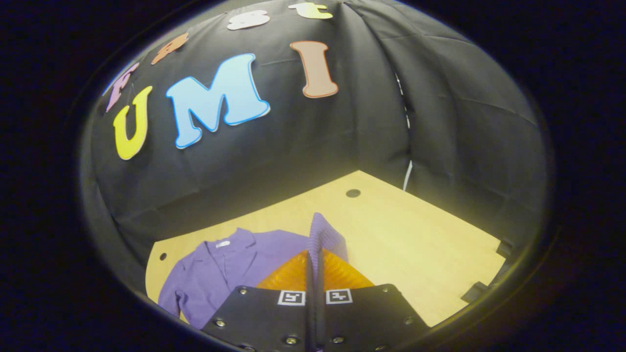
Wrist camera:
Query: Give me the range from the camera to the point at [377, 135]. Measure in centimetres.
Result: 59.9 centimetres
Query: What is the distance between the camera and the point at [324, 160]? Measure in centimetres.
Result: 61.6 centimetres
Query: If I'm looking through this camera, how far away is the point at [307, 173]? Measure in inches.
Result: 24.0 inches
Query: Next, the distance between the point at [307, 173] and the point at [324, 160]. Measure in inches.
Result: 3.6 inches
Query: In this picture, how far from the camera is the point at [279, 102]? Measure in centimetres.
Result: 45.3 centimetres
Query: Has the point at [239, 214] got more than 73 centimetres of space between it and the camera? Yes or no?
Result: no
